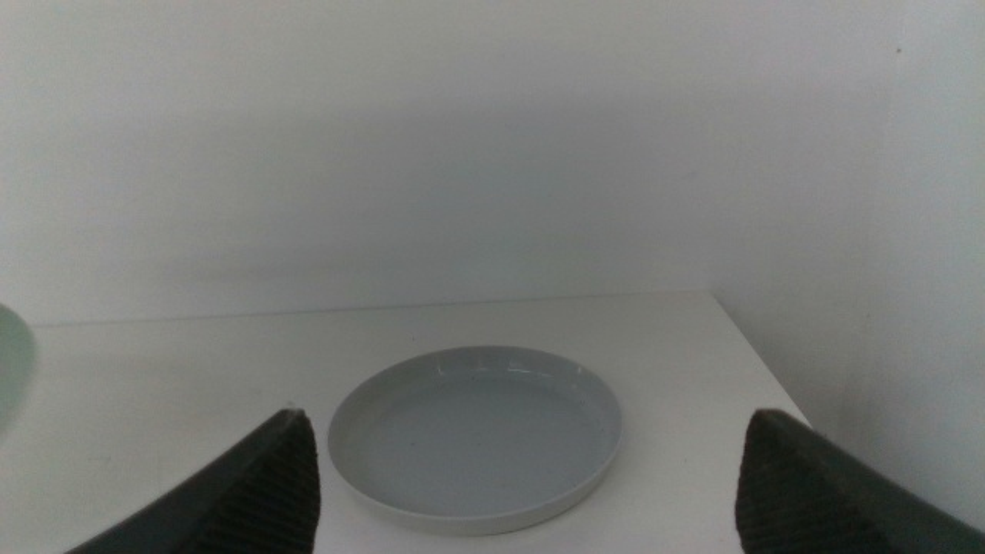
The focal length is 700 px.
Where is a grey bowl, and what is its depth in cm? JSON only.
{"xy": [479, 436], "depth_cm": 45.6}
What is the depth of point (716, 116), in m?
0.608
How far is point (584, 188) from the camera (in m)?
0.629
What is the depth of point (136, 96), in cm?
59.1
